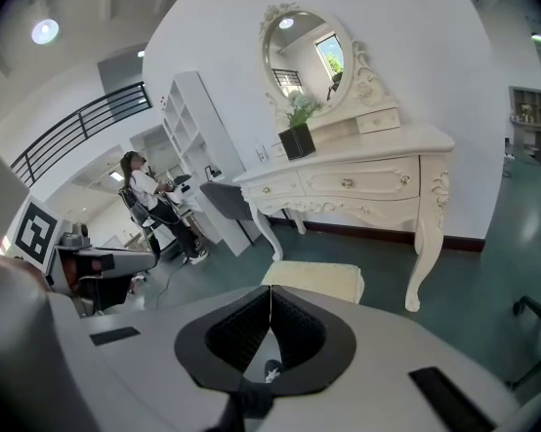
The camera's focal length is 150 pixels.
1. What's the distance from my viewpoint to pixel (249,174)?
Roughly 0.80 m.
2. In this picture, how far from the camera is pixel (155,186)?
Roughly 1.27 m.
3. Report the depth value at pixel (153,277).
Roughly 1.95 m.
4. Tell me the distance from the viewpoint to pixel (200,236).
Roughly 2.37 m.
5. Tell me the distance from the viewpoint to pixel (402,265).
Roughly 0.67 m.
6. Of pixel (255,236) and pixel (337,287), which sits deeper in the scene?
Pixel (255,236).
